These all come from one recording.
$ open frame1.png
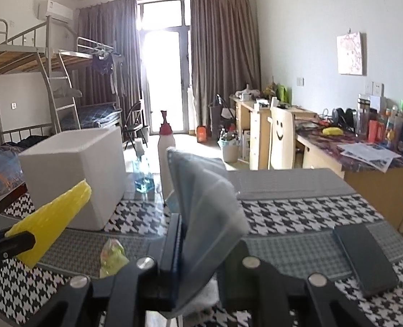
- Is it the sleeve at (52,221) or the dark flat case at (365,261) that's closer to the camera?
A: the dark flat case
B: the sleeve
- B
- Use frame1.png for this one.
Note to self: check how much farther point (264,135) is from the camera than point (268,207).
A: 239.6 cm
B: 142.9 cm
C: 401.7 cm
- B
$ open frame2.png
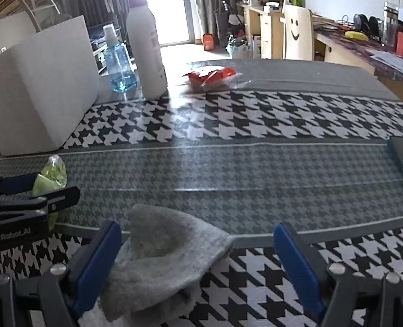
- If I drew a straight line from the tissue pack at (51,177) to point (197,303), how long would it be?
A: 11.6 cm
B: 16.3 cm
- B
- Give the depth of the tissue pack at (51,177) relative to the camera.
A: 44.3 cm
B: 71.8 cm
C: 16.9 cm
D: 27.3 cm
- C
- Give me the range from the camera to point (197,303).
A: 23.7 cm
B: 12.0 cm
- B
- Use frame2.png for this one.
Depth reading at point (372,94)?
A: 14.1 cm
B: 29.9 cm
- B
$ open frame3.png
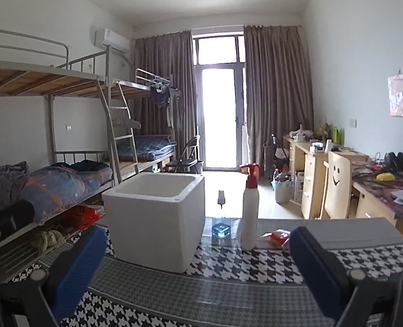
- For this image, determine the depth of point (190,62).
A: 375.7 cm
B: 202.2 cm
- A
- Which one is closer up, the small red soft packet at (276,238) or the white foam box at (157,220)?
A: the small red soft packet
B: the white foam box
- B
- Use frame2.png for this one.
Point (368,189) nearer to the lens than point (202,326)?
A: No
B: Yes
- A
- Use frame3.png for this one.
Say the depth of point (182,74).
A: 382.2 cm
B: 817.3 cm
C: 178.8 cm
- A
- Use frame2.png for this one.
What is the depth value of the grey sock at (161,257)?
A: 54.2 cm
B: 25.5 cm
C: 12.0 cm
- C
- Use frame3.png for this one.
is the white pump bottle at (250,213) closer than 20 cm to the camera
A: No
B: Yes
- A
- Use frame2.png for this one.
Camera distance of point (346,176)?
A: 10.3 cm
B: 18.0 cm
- B
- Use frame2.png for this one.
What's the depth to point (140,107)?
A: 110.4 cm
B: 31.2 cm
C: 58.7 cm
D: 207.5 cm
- B
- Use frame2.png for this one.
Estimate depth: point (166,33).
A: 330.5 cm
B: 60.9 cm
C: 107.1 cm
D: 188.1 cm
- A
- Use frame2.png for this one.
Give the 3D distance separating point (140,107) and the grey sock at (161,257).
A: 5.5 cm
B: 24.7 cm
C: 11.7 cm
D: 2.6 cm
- B
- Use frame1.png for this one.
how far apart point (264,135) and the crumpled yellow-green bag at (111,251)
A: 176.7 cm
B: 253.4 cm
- A
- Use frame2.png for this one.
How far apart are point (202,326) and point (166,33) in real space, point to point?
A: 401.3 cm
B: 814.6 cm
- A
